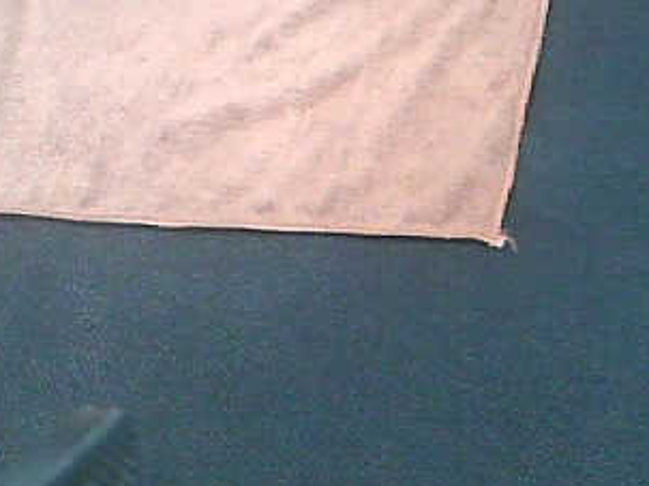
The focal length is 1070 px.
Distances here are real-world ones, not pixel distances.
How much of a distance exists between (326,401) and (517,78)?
0.608ft

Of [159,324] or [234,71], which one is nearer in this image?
[159,324]

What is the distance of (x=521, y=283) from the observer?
42.6cm

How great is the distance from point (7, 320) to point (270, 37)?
187 mm

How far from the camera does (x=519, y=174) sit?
0.460m

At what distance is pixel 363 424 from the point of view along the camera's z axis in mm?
401

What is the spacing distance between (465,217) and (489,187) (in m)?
0.019

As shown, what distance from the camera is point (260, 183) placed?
1.582 feet

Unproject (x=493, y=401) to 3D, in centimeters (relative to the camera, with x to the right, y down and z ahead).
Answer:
(6.3, 5.9, 39.6)

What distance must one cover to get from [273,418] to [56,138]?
19.2cm

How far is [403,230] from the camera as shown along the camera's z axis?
1.483 ft

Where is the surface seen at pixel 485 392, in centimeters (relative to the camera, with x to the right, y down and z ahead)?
(6.0, 5.6, 39.9)

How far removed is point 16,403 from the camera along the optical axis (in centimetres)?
43.4

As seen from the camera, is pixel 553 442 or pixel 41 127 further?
pixel 41 127

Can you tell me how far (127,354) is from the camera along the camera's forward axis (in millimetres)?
439

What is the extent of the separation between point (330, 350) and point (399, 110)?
0.131 m

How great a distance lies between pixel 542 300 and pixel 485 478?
78 millimetres

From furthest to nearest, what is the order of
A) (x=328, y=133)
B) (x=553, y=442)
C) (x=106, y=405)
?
(x=328, y=133), (x=106, y=405), (x=553, y=442)

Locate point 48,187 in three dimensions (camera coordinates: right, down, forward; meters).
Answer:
(-0.123, -0.026, 0.502)

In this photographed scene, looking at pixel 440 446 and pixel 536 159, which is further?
pixel 536 159

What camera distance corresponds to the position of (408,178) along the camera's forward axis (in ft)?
1.537

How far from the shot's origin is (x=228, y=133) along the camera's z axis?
0.504 meters

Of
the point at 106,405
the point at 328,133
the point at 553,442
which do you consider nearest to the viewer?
the point at 553,442
